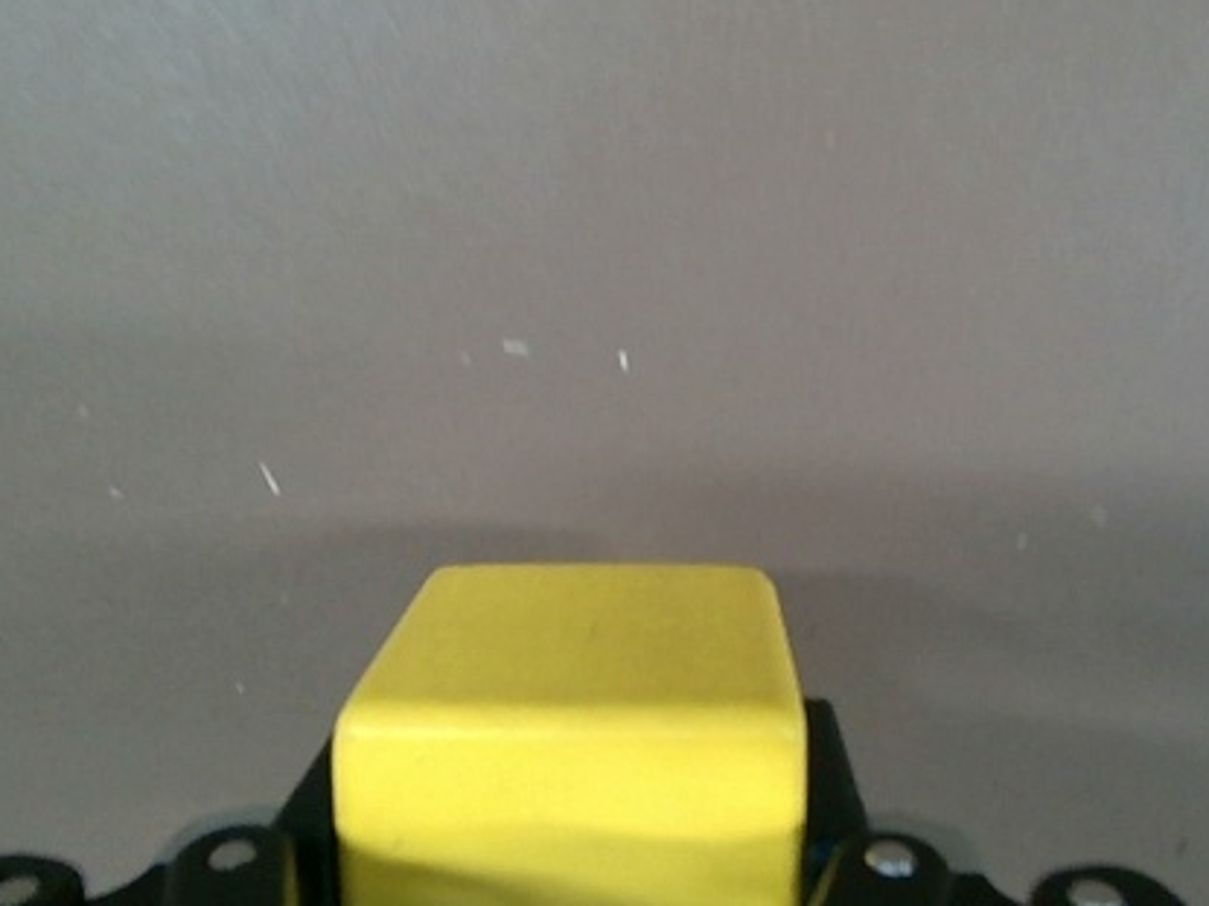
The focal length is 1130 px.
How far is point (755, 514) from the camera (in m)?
0.21
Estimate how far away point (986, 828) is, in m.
0.22
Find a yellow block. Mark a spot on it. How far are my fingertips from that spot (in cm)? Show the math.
Where the fingertips would meet: at (600, 761), depth ≈ 16.4 cm
Yellow block: at (566, 770), depth ≈ 12.0 cm
Forward = object depth − fingertip depth = 12.0 − 16.4 = -4.4 cm
Right of the fingertips ≈ -0.1 cm
Down from the fingertips ≈ -1.5 cm
Distance = √(forward² + right² + down²) = √((-4.4)² + (-0.1)² + (-1.5)²) = 4.6 cm
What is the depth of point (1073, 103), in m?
0.21
